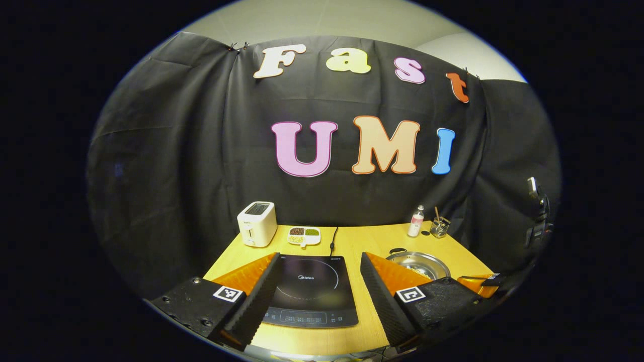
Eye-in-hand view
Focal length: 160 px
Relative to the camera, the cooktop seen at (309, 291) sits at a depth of 358 millimeters.
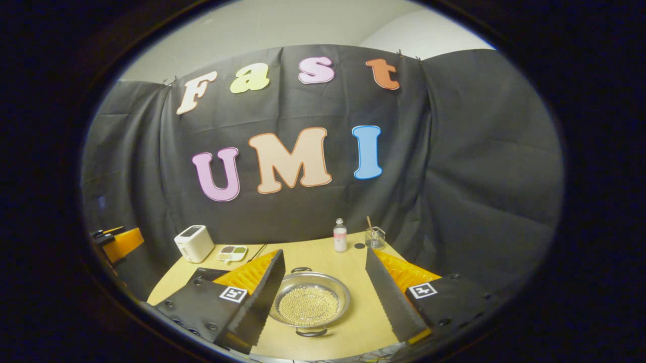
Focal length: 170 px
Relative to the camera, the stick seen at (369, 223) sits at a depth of 771 millimeters.
